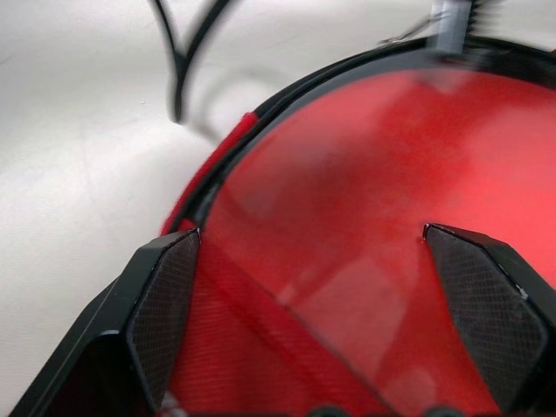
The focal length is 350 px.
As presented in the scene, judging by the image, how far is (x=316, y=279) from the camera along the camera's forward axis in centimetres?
9.5

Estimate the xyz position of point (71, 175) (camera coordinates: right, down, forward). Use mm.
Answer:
(-82, -13, 134)

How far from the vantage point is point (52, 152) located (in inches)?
5.54

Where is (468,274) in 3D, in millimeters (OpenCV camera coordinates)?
(44, 15, 80)

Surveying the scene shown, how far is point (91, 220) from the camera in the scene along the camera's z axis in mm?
122

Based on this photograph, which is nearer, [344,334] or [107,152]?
[344,334]

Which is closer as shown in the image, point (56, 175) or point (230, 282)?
point (230, 282)

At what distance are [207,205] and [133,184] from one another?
0.043m

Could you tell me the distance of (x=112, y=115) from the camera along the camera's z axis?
0.150 metres

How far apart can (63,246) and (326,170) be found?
0.307 ft

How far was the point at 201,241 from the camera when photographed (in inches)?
3.95

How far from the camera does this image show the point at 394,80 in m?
0.133

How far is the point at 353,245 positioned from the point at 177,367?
5.7 centimetres

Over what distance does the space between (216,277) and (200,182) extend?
0.031 metres

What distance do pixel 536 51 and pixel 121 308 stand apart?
0.169 metres

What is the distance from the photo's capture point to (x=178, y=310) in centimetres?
8.1

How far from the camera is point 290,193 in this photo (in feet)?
0.355

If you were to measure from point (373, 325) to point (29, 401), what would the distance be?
0.076 meters

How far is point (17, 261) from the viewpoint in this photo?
0.373ft

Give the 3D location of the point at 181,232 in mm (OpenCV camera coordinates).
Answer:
(-26, 6, 92)
